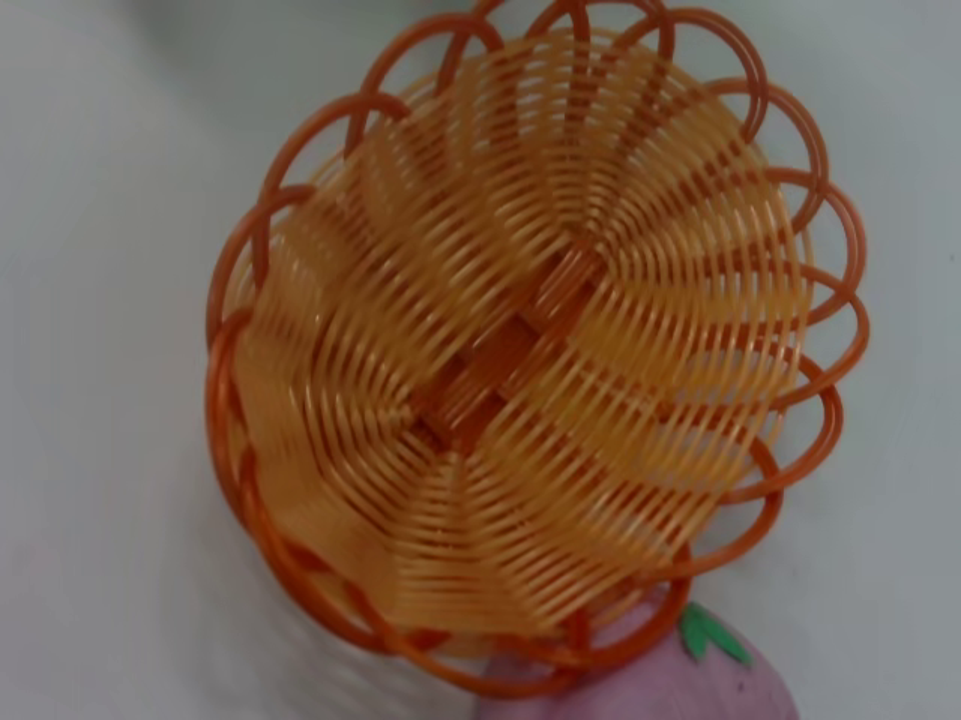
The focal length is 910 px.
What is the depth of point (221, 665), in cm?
17.9
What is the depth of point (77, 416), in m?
0.182
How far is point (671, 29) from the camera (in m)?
0.237
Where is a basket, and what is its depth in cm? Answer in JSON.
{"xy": [505, 344], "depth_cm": 22.4}
